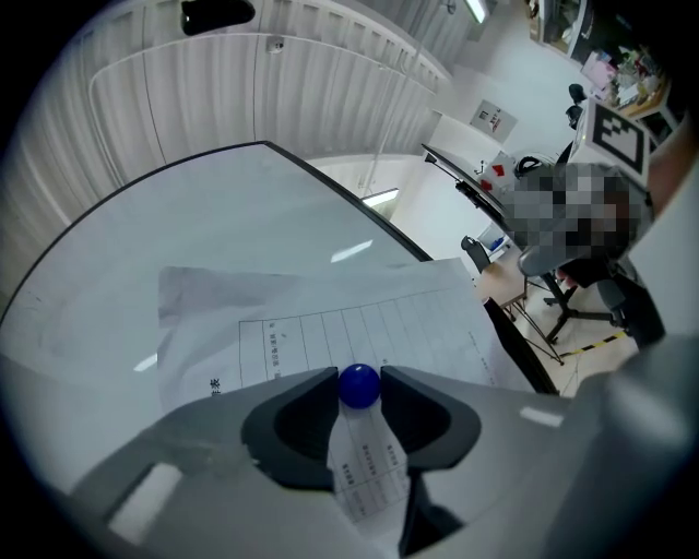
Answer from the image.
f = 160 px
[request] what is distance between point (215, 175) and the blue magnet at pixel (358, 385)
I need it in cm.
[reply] Approximately 34.2 centimetres
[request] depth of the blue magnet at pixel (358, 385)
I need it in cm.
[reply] Approximately 9.7 centimetres
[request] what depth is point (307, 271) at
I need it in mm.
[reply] Approximately 140 millimetres
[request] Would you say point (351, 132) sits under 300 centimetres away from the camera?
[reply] Yes
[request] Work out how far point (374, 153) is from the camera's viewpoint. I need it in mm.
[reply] Approximately 1875 millimetres
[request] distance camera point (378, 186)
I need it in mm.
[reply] Approximately 2694 millimetres
